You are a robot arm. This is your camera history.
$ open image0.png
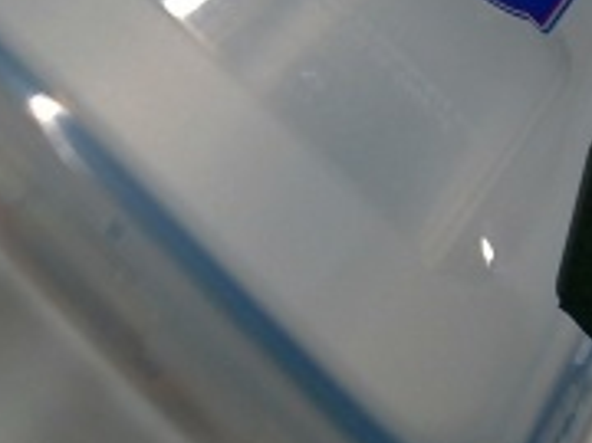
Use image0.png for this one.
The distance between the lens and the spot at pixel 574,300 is ten centimetres.
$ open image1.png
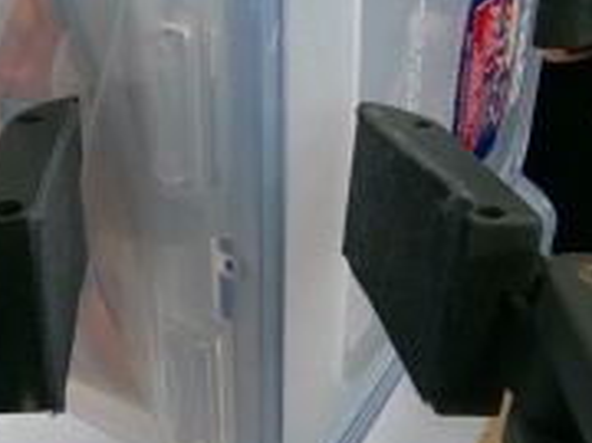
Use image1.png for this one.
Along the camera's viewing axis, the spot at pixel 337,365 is seventeen centimetres out.
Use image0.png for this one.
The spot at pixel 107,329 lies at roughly fifteen centimetres from the camera.
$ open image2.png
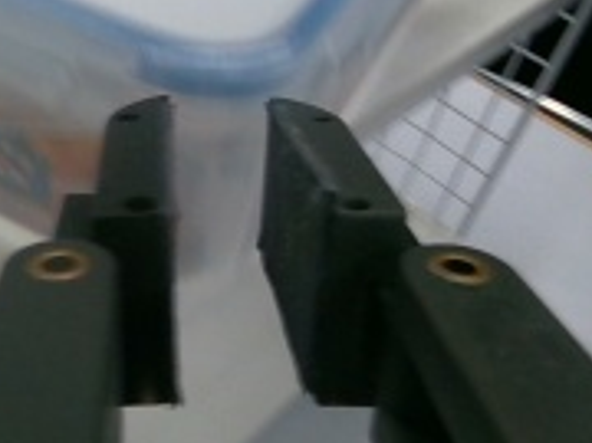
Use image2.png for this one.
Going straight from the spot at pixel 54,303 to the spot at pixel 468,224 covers forty-one centimetres.
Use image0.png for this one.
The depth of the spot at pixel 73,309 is fourteen centimetres.
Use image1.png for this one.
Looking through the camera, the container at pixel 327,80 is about fourteen centimetres away.
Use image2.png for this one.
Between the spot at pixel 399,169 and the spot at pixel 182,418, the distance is twenty-four centimetres.
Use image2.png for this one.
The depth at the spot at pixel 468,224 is forty-six centimetres.
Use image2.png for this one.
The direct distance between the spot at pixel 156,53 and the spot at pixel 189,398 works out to twenty-five centimetres.
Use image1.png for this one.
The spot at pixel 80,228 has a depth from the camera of eleven centimetres.
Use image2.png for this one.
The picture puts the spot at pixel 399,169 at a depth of fifty centimetres.
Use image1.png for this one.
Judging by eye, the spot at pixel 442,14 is nineteen centimetres from the camera.
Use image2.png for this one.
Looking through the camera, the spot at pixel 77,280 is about seven centimetres away.
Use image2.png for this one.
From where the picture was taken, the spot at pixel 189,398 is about thirty-four centimetres away.
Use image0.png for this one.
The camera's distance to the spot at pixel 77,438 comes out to thirteen centimetres.
